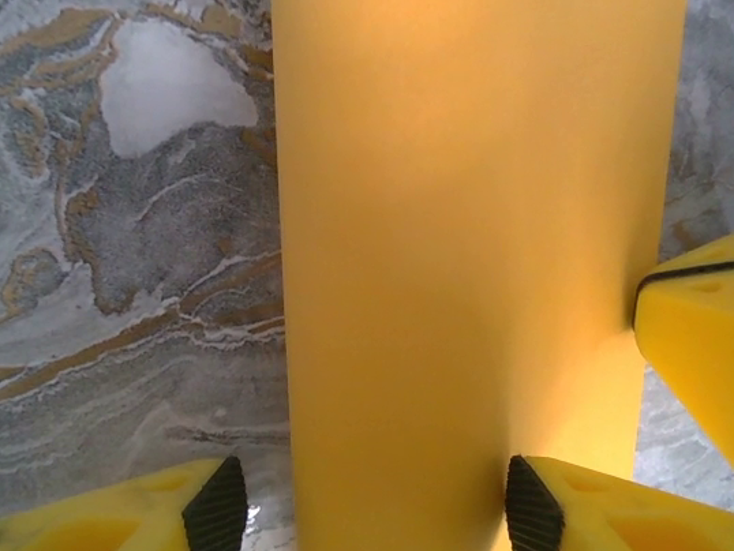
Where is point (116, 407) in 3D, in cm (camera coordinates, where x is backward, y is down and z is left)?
(-8.4, 2.1, 4.0)

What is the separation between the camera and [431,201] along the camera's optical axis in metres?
0.08

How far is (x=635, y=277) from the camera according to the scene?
0.11 metres

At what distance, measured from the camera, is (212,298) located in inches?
3.39

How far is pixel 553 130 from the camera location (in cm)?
9.5

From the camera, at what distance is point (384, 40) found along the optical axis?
7.2cm

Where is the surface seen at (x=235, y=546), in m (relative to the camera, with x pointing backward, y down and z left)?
(-0.088, 0.045, 0.022)

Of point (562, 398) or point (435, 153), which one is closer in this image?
point (435, 153)

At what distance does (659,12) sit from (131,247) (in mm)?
106

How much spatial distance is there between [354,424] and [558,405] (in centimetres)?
5.0

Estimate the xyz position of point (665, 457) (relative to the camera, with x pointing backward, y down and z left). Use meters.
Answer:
(-0.131, 0.045, -0.074)

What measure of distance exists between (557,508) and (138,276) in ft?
0.22

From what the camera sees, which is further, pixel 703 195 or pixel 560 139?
pixel 703 195

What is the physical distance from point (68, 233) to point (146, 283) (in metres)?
0.01

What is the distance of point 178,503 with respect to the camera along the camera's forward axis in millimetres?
70

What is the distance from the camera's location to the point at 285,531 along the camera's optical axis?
9.9 centimetres

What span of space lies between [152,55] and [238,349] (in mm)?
47

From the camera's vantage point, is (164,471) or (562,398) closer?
(164,471)

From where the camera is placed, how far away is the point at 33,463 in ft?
0.27

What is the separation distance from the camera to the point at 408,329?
0.08m

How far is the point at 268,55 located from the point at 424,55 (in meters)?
0.02
